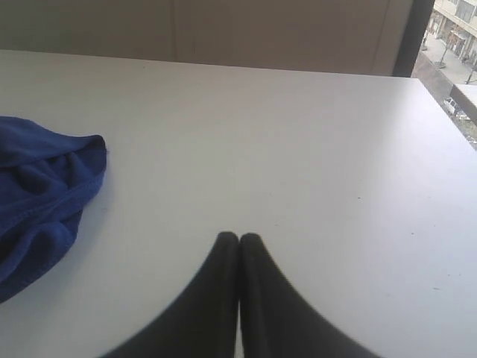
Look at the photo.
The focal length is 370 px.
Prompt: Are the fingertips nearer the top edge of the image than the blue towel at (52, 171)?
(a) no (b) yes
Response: a

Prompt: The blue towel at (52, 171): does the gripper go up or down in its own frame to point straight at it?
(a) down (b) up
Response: a

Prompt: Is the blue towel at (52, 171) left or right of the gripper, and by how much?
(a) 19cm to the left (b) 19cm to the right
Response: a

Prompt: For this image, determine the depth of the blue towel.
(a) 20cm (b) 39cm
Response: b

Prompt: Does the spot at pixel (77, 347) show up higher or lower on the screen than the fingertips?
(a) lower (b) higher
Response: a

